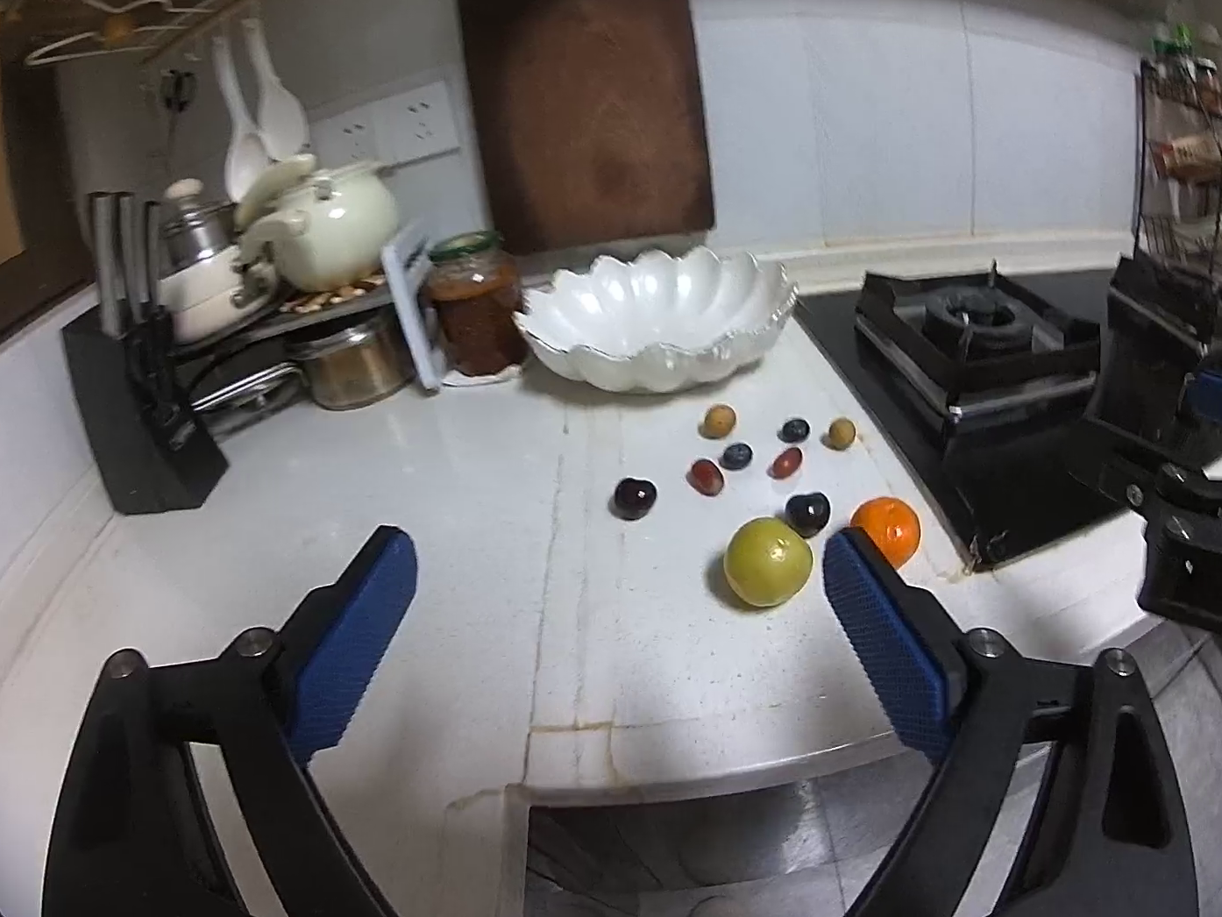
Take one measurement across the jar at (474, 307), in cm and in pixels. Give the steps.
True size ≈ 8.8 cm
Opposite edges: (435, 312), (517, 303)
Apparent size = √((517 - 435)² + (312 - 303)²) = 82 px
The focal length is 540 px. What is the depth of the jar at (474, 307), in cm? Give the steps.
Distance = focal length × true size / apparent size = 540 × 8.8 / 82 = 58.0 cm
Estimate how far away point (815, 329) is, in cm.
55.9
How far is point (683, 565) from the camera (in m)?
0.316
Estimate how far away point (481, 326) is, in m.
0.549
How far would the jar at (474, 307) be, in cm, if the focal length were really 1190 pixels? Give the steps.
Distance = focal length × true size / apparent size = 1190 × 8.8 / 82 = 127.7 cm
